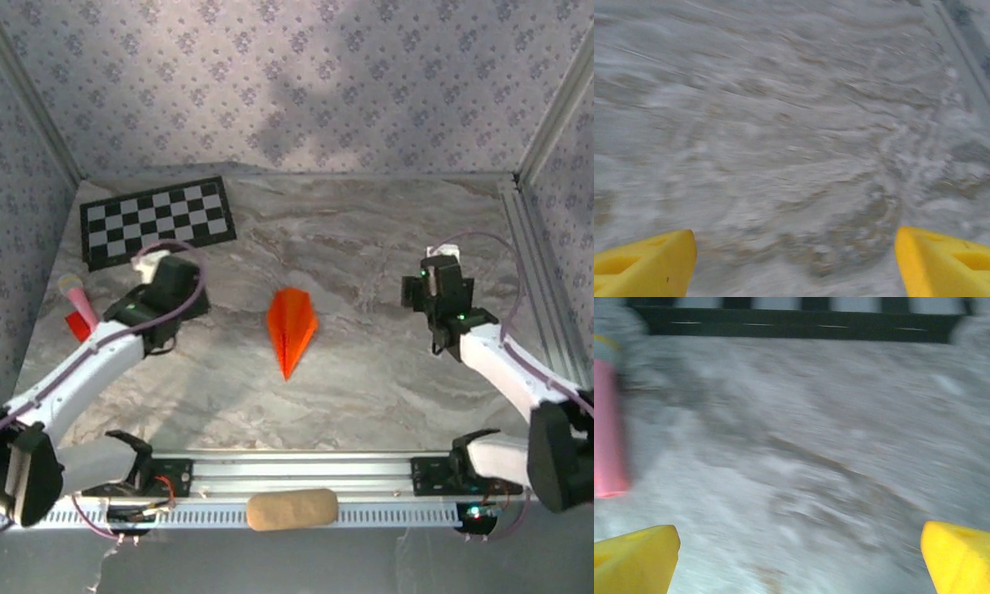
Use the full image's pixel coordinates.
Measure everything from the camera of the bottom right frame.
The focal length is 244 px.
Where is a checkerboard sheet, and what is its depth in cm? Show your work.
Pixel: (798, 322)
Opposite edges: (645, 319), (959, 319)
Apparent span = 959 - 645 = 314 px
Actual span ~ 33.0 cm
Depth = focal length * actual span / apparent span = 244 * 33.0 / 314 = 25.6 cm
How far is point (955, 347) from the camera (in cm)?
27.2
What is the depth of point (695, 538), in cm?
21.8
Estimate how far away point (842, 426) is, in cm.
24.7
